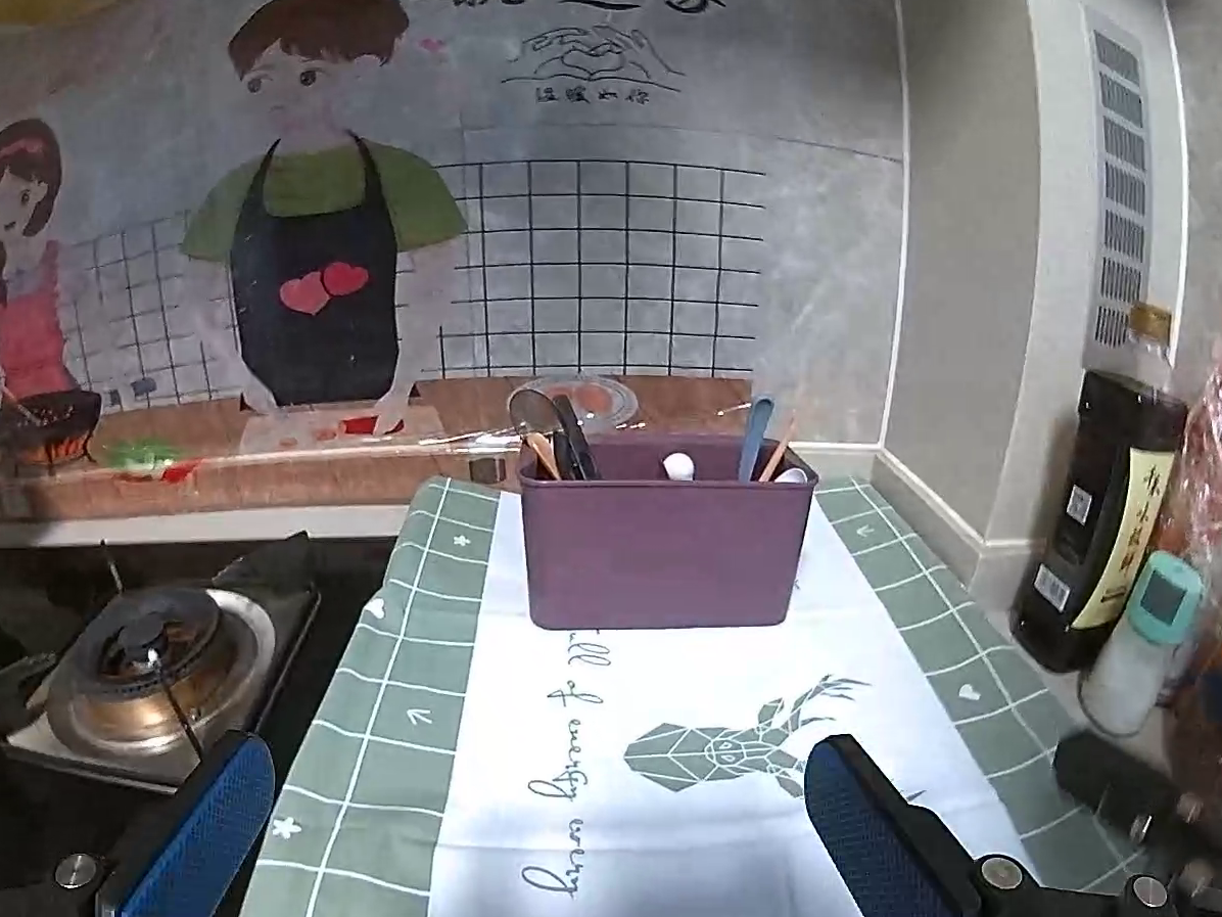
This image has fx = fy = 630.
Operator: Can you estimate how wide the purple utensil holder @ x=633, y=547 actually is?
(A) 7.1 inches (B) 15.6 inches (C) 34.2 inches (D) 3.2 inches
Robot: A
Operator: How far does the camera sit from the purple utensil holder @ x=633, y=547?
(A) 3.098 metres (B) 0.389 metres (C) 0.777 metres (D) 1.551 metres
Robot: B
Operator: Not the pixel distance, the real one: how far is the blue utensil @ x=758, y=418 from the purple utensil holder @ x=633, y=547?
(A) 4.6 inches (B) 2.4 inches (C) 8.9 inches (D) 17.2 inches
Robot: A
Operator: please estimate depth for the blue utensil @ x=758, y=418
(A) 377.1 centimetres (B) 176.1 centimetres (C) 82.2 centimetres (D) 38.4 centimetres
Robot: D
